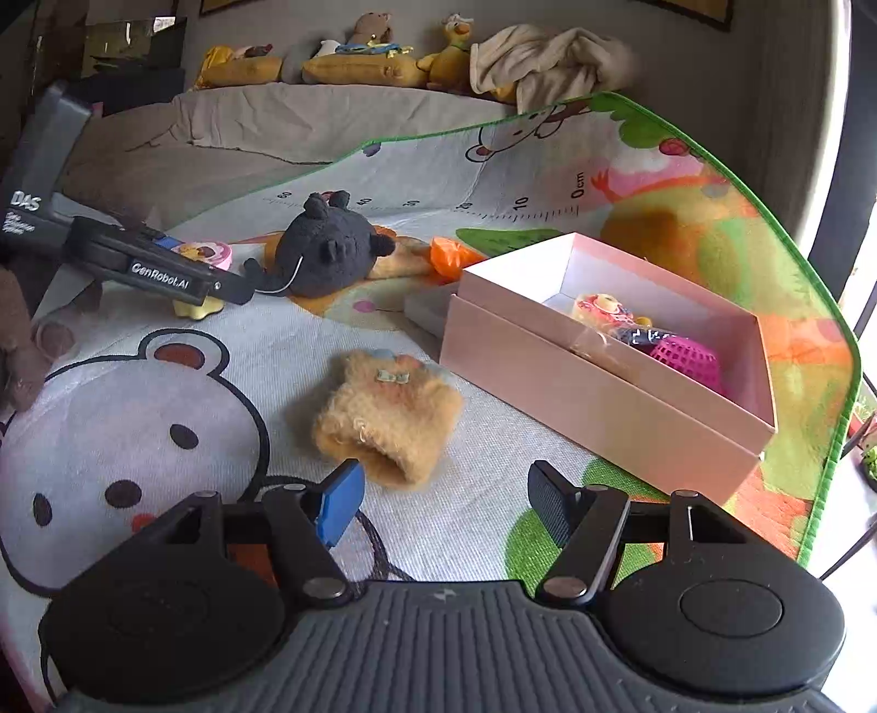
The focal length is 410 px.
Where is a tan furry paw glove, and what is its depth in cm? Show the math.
Pixel: (387, 419)
Endpoints: (331, 392), (448, 442)
Size in pixels = √((448 − 331)² + (442 − 392)²) = 127 px
Real size ≈ 6.0 cm
Depth = focal length × real size / size in pixels = 410 × 6.0 / 127 = 19.4 cm
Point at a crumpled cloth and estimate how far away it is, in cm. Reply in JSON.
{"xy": [547, 61], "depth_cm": 76.9}
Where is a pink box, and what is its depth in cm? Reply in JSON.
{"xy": [603, 378], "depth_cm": 19.4}
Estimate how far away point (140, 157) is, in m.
1.12
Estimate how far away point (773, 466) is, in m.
0.22
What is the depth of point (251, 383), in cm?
21.7
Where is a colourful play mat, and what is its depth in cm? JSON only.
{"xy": [164, 411], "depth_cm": 18.3}
